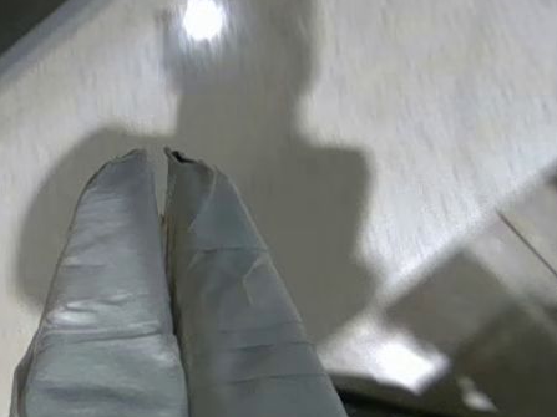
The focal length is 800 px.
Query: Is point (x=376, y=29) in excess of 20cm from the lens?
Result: Yes.
